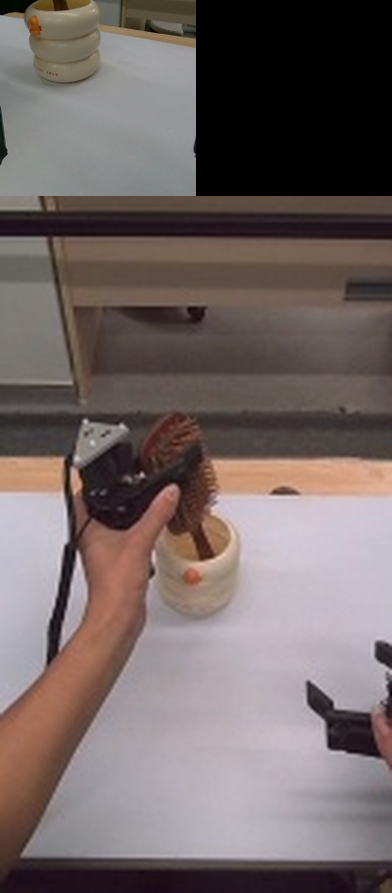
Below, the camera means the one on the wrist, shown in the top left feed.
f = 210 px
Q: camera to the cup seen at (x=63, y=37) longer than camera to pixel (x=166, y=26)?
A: No.
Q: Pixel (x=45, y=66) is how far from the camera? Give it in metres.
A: 0.280 metres.
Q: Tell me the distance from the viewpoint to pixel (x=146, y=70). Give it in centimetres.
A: 32.4 centimetres.
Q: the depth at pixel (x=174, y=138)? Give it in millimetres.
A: 217 millimetres.
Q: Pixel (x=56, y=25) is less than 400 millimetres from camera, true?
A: Yes.
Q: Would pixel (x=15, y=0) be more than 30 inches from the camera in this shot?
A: Yes.
